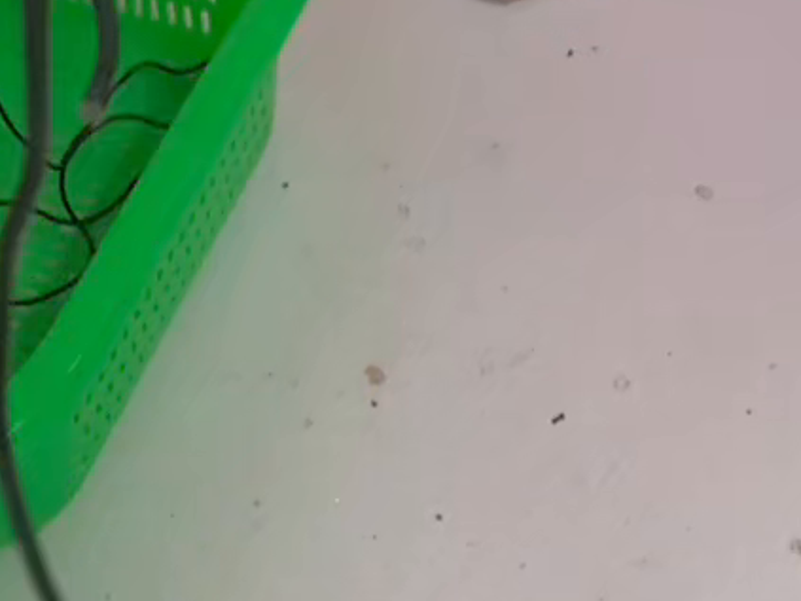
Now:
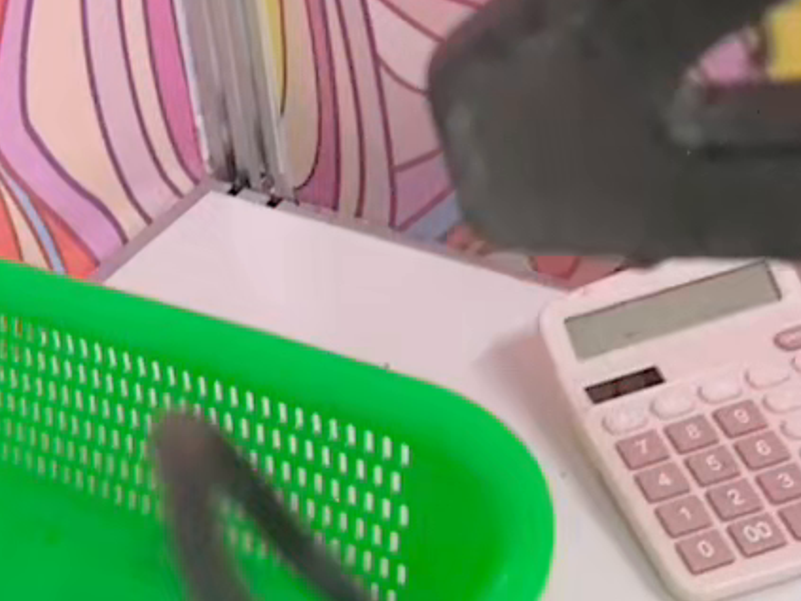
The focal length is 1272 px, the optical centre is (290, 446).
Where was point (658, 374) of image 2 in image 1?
out of view
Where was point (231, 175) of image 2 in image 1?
out of view
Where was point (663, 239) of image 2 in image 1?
moved
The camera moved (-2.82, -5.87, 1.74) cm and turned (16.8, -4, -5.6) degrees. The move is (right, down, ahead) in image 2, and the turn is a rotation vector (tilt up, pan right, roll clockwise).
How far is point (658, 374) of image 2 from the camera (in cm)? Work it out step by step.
In image 1: out of view, so can't triangulate
Depth ~ 53.9 cm
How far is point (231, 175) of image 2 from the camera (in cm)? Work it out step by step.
In image 1: out of view, so can't triangulate
Depth ~ 79.6 cm
